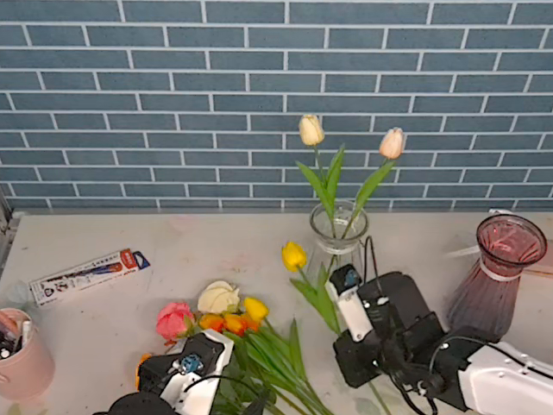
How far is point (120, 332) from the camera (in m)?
1.058
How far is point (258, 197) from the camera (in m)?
1.252
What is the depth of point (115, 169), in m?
1.193
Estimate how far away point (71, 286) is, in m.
1.102
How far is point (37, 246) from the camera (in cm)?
117.8
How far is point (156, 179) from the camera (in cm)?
121.4
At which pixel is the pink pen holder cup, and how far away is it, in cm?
(9, 350), 89.6 cm
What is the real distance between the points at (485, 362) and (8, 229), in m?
0.973
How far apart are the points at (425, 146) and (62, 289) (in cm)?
69.2
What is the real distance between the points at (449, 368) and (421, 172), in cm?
63.8
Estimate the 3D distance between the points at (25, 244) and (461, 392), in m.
0.875
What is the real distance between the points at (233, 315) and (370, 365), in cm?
31.6
